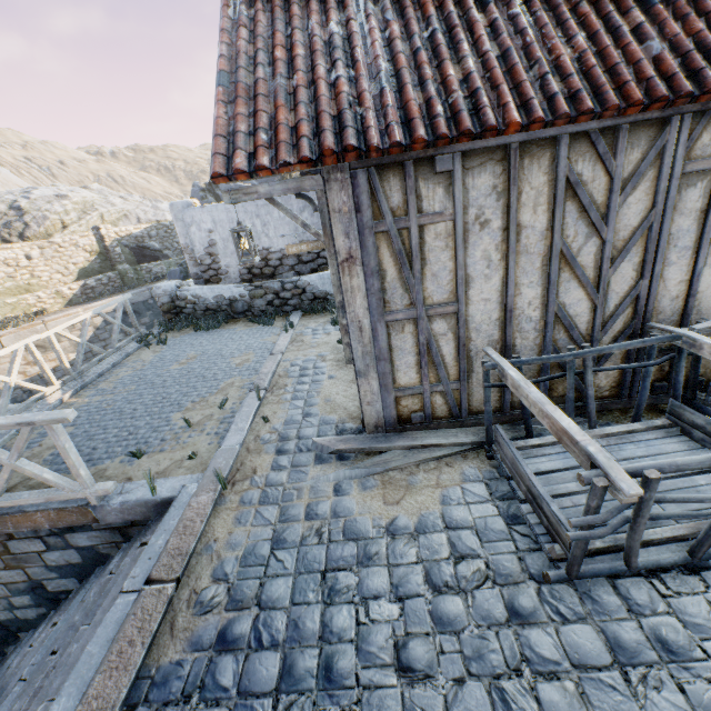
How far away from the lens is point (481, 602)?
95.9 inches

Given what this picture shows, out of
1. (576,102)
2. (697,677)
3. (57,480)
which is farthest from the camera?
(57,480)

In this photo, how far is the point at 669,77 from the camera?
2.80 metres

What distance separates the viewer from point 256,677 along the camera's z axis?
2238mm

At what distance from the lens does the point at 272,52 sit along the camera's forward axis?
137 inches

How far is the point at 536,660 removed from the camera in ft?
6.91

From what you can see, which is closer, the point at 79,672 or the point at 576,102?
the point at 79,672

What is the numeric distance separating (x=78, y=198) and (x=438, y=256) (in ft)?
98.9

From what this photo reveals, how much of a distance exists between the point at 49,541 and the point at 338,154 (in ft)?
17.9

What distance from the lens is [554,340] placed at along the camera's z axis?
12.3 ft

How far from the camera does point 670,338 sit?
3.28 m

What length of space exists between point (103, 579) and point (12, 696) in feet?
3.35

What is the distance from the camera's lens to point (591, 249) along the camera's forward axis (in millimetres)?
3361

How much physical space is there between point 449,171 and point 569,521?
2759 millimetres

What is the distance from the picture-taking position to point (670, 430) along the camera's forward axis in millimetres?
3479

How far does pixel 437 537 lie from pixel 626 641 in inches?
49.7

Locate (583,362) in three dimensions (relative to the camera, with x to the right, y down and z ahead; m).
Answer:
(2.19, 0.07, 3.41)

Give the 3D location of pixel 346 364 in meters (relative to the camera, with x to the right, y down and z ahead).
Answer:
(-0.17, 0.17, 6.23)

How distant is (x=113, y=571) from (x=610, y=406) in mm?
5679

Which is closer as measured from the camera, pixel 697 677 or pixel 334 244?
pixel 697 677

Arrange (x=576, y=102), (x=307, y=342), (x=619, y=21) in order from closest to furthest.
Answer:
(x=576, y=102)
(x=619, y=21)
(x=307, y=342)

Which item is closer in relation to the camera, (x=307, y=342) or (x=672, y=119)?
(x=672, y=119)

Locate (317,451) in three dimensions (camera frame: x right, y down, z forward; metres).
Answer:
(-0.45, 1.13, 4.18)
